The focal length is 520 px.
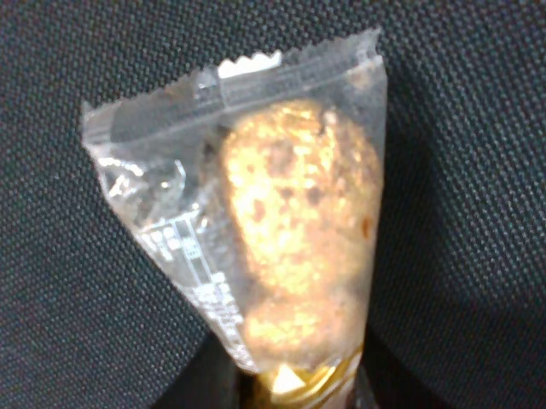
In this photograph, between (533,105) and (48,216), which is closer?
(533,105)

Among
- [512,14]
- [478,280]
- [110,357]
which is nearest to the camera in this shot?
[512,14]

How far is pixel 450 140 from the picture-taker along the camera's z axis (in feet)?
0.414

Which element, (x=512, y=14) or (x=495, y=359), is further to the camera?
(x=495, y=359)

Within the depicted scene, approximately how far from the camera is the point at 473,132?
125 millimetres

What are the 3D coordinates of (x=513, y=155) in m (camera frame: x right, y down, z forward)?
(0.057, -0.012, 0.126)

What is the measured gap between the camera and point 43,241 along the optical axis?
14.8 centimetres

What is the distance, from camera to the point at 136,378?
0.161 m

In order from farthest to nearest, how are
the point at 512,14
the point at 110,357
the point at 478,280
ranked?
the point at 110,357
the point at 478,280
the point at 512,14

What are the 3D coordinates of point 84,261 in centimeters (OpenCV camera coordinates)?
(-5.4, 1.6, 14.9)

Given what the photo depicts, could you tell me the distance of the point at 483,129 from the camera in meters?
0.124

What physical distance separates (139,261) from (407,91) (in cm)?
8.5

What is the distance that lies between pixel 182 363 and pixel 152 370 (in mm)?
10

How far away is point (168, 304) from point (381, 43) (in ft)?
0.301

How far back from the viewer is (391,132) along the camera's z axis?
0.127 m

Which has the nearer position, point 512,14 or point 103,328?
point 512,14

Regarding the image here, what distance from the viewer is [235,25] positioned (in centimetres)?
12.2

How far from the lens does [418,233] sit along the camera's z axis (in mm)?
135

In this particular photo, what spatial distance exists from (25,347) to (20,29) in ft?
0.310

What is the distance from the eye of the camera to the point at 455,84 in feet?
0.399

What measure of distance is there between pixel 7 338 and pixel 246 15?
121 mm

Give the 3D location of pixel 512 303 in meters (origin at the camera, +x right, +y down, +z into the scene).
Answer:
(0.063, 0.026, 0.139)

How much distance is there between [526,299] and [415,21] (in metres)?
0.078
